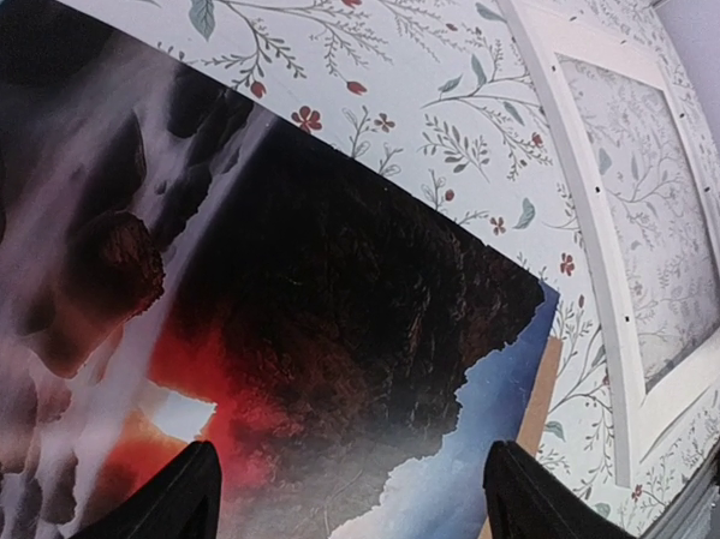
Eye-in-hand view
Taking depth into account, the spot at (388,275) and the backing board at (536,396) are 125 mm apart.
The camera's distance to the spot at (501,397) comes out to 220 mm.
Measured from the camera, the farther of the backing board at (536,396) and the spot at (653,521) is the spot at (653,521).
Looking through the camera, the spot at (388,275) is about 204 mm away.
